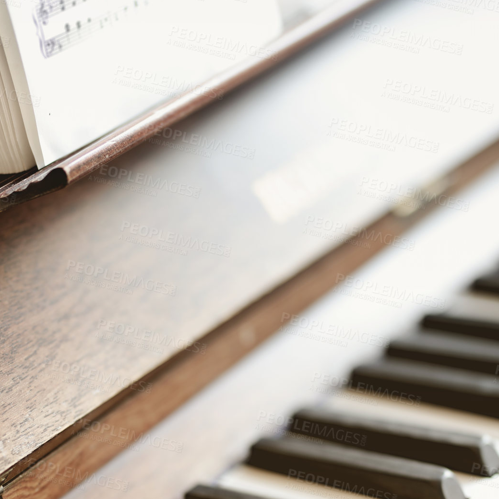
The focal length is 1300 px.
How far from the brass hinge @ column 422, row 198 is the spot at pixel column 288, row 204 (cm)?
Around 9.7cm.
I'm trying to figure out if the spot at pixel column 180, row 46 or the spot at pixel column 459, row 131 is closer to the camera. Which?
The nearer one is the spot at pixel column 180, row 46.
What's the z-distance of the brass hinge @ column 422, row 198 from the camera (cm)?
I'd estimate 64.2cm.
Estimate depth: the spot at pixel column 288, row 204. Report lengths in cm.
I'd estimate 57.6cm.
